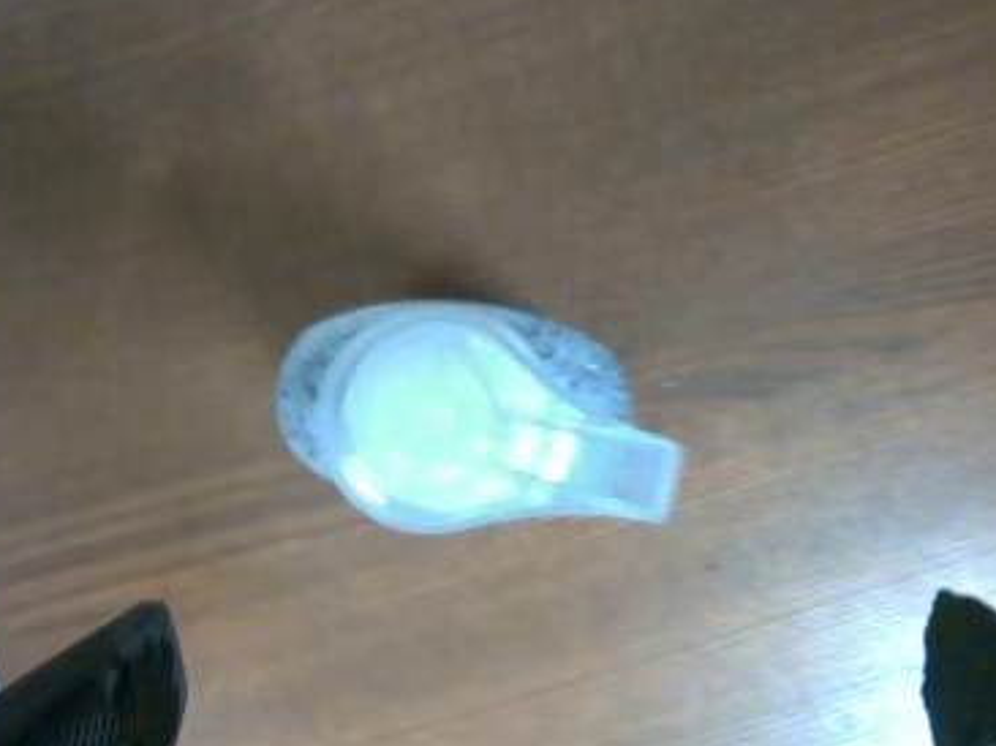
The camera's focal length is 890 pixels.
1. How far does the hand have to reach forward to get level with the pump bottle near 450,412? A rough figure will do.
4 in
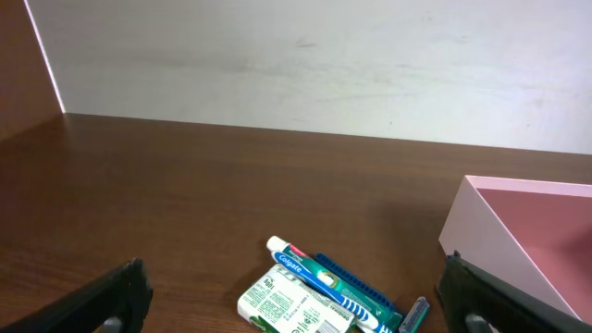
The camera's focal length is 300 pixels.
2. How far does the hand have to reach forward to get level with the white-green soap box near 294,308? A rough figure will do.
4 in
